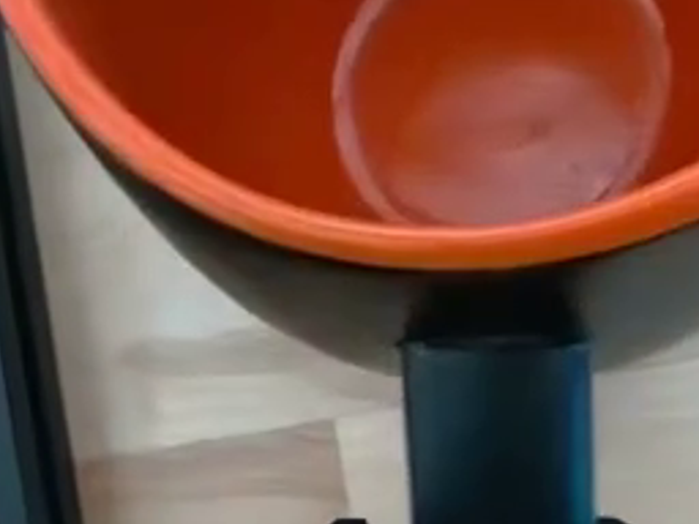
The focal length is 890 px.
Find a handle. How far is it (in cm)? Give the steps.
Location: (501, 405)
Endpoints: (413, 508), (593, 504)
Apparent size = √((593 - 413)² + (508 - 504)²) = 180 px
Physical size ≈ 1.9 cm
Distance = focal length · physical size / apparent size = 890 · 1.9 / 180 = 9.4 cm
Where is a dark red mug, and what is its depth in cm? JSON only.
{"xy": [487, 124], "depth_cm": 14.8}
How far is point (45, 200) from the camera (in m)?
0.19
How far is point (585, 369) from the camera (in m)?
0.09
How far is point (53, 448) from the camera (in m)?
0.18
